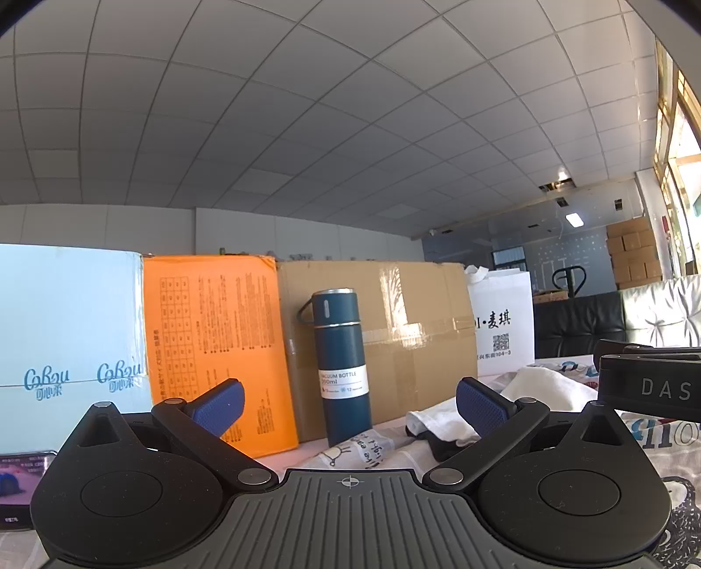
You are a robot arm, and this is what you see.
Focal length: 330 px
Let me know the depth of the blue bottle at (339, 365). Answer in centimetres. 41.5
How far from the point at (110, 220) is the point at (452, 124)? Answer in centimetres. 385.8
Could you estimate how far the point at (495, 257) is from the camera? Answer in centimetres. 595.8
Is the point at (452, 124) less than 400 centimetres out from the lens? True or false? true
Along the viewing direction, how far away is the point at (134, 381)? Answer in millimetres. 285
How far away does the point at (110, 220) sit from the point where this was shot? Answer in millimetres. 3016
